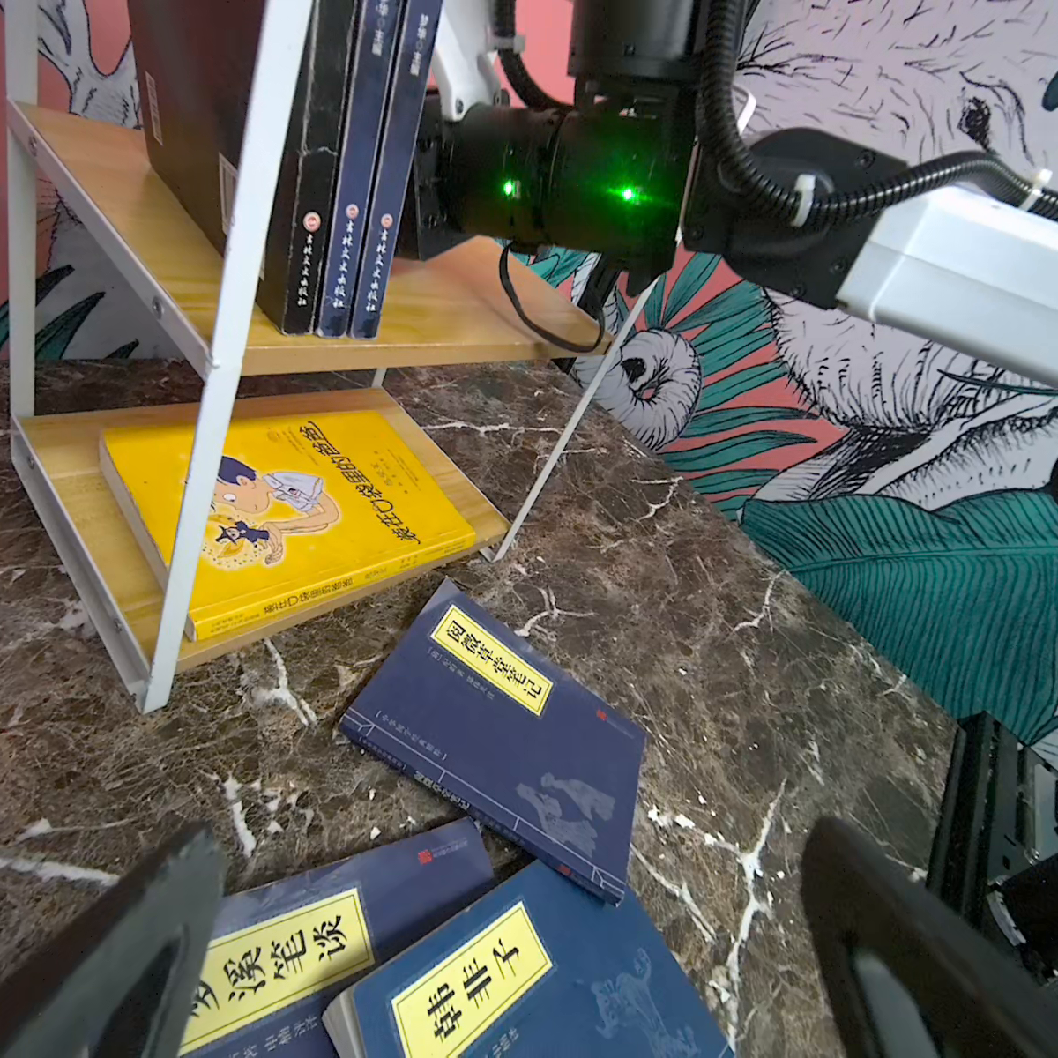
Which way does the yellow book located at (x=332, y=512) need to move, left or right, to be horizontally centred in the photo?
right

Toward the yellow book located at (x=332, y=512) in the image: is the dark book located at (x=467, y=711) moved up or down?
up

